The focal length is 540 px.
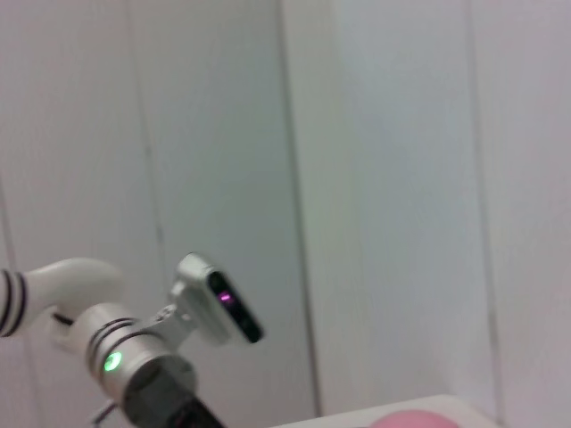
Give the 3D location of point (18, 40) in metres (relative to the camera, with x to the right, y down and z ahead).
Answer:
(-0.650, -0.418, 1.296)

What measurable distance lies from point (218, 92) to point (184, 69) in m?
0.099

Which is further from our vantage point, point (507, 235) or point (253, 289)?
point (253, 289)

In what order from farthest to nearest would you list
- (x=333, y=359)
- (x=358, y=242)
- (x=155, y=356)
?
(x=333, y=359) → (x=358, y=242) → (x=155, y=356)

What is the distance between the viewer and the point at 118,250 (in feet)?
4.545

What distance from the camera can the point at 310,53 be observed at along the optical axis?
1.097 meters

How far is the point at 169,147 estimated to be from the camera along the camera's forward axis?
1.377 meters

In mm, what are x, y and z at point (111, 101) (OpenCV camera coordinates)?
(-446, -284, 1344)

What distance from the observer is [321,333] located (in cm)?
128.5

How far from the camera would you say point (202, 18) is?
1355 mm

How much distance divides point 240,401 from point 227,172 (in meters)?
0.624

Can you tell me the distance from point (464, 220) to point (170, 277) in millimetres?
919

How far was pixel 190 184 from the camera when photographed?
1394 mm

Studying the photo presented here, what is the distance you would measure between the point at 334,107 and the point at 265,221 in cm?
49.5

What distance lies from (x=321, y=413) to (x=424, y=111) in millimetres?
928

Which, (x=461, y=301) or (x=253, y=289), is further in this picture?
(x=253, y=289)

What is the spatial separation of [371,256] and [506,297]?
34.4 centimetres

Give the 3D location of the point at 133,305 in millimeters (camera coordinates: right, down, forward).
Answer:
(-410, 232, 1408)

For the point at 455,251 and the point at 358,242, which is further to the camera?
the point at 358,242

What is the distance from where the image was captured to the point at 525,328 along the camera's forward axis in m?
0.609

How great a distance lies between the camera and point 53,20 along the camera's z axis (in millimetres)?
1304

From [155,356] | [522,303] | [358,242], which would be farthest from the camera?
[358,242]

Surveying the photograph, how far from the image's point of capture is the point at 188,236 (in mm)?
1409
